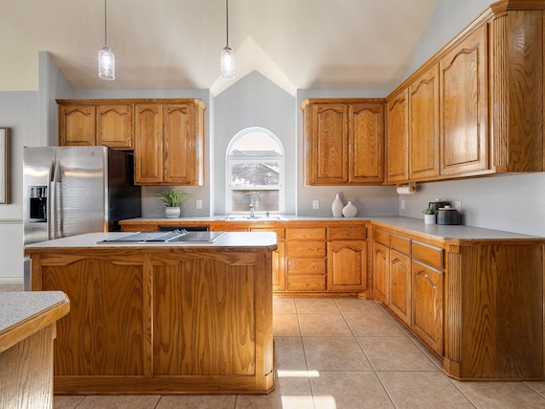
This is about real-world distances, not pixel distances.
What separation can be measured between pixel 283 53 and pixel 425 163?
219cm

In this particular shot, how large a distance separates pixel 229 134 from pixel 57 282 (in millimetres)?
3012

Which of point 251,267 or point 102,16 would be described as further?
point 102,16

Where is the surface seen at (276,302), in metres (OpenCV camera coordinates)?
(0.05, 1.11, 3.67)

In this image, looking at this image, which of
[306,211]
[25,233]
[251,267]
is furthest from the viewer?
[306,211]

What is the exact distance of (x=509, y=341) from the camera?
6.68ft

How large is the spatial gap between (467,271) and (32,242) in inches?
160

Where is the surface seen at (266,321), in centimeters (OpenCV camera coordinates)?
(-3, 71, 197)

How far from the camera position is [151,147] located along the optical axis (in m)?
4.01

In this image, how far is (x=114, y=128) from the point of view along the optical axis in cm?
402

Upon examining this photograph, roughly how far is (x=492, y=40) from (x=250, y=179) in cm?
319

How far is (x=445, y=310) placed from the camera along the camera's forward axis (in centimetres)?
217

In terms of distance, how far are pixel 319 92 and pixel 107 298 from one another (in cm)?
350

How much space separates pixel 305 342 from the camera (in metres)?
2.68

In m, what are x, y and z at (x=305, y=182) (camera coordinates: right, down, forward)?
(0.43, -0.29, 4.16)

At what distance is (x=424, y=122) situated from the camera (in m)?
2.95

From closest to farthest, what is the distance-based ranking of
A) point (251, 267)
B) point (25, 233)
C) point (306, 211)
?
point (251, 267) < point (25, 233) < point (306, 211)

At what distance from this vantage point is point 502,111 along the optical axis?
202 centimetres

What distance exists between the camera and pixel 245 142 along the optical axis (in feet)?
15.1

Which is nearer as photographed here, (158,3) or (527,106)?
(527,106)

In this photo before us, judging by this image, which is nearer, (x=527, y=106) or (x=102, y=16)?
(x=527, y=106)

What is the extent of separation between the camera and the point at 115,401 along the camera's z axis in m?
1.94

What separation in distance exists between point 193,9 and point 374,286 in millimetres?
3674
